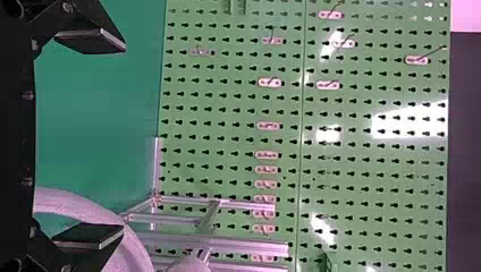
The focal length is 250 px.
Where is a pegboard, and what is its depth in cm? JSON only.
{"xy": [289, 73], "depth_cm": 85.4}
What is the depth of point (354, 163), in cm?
83.8
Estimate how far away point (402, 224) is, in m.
0.826
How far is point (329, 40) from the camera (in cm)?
85.4
